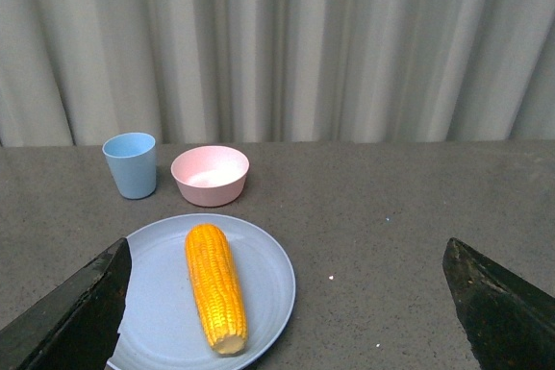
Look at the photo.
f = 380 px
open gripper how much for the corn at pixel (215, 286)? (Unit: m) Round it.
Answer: I'd estimate 0.05 m.
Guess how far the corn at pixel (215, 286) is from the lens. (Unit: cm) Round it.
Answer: I'd estimate 38 cm.
